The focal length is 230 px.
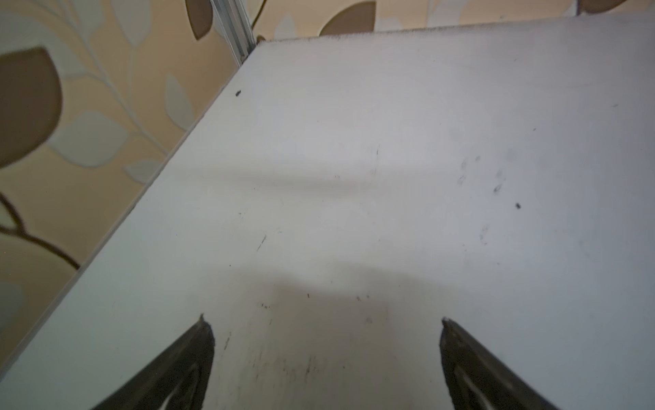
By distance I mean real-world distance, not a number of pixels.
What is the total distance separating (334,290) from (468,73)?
276 millimetres

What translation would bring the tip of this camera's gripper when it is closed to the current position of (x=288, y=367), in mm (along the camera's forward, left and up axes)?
(39, 22, -38)

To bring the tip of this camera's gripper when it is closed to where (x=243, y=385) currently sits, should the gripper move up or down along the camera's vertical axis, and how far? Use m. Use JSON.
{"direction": "down", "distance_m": 0.047}

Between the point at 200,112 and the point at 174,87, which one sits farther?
the point at 200,112

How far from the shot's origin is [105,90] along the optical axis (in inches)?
9.92

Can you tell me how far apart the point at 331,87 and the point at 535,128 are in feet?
0.705

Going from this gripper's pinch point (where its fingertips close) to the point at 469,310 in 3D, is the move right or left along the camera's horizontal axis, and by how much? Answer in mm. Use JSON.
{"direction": "right", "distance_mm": 86}

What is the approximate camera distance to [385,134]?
0.228 m

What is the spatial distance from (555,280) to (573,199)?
6.5 cm

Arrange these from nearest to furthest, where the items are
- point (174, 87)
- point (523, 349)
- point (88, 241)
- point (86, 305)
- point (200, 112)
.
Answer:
point (523, 349), point (86, 305), point (88, 241), point (174, 87), point (200, 112)

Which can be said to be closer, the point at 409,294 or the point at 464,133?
the point at 409,294

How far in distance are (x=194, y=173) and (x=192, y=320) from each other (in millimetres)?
141

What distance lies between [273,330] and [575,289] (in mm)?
182

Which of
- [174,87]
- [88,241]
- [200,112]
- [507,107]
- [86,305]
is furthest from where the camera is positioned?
[200,112]

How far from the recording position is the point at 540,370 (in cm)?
11.6

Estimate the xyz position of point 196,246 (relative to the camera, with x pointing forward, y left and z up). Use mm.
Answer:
(189, 108, -33)

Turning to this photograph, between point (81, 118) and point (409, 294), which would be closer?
point (409, 294)

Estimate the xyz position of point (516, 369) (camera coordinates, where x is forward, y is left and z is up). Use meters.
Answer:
(0.117, -0.098, -0.080)

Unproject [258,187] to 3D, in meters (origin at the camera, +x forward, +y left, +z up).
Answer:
(0.215, 0.064, 0.015)

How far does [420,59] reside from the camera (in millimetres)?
298

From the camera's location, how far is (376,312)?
0.466 ft

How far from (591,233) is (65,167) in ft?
1.455

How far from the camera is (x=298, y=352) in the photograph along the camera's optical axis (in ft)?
0.447

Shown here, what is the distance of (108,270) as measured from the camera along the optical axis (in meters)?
0.189

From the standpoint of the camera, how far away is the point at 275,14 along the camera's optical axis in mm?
396

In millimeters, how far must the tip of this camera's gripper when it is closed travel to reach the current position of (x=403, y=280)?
76

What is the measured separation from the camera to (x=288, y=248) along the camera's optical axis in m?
0.175
